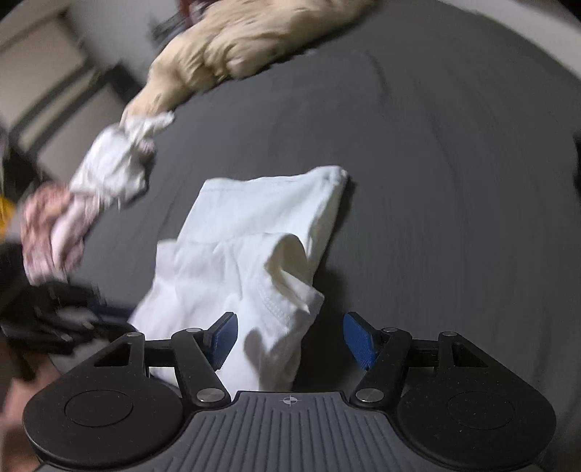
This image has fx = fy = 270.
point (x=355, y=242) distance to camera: 22.9 cm.
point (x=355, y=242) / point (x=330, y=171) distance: 8.8 cm.
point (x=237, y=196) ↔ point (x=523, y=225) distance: 30.3 cm.
